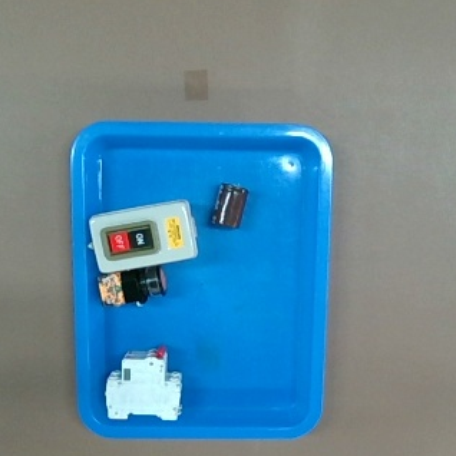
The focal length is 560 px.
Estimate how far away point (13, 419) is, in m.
0.628
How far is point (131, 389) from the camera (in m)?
0.585
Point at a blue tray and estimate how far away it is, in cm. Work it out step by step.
Location: (240, 320)
Edge pixels: (202, 124), (202, 438)
Size in pixels = 438 − 124 = 314 px
Actual size ≈ 32.9 cm
Depth = focal length × actual size ÷ size in pixels = 560 × 32.9 ÷ 314 = 58.7 cm
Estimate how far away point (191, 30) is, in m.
0.561
